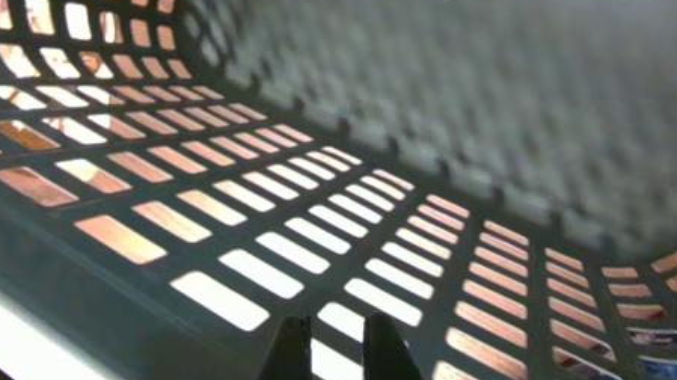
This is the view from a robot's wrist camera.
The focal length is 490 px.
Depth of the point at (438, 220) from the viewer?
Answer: 0.261 metres
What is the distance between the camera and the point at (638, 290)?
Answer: 0.252 metres
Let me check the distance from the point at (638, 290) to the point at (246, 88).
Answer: 0.274 metres
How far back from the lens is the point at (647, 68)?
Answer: 0.268 metres
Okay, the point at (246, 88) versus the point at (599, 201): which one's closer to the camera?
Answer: The point at (599, 201)
